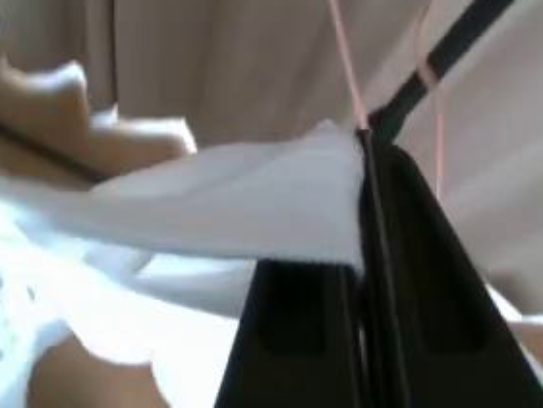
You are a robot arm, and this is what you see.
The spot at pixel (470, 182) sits 1010 mm from the camera.
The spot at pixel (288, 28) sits 900 mm from the camera.
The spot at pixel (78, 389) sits 1195 mm from the camera.
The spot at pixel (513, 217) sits 1034 mm from the camera.
